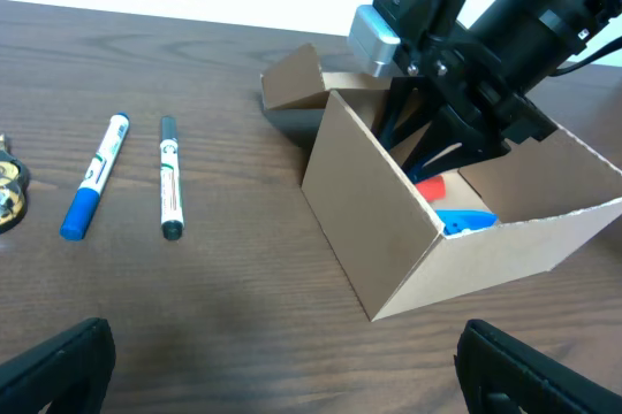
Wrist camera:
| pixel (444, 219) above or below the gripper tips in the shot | above |
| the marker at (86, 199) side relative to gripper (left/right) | left |
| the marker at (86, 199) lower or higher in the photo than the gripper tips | higher |
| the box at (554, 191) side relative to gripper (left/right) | right |
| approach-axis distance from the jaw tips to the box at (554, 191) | 21.7 cm |
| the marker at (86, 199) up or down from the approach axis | down |
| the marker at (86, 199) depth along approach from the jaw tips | 17.0 cm |
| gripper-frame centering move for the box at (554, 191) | 23.0 cm to the right, then 5.3 cm down |
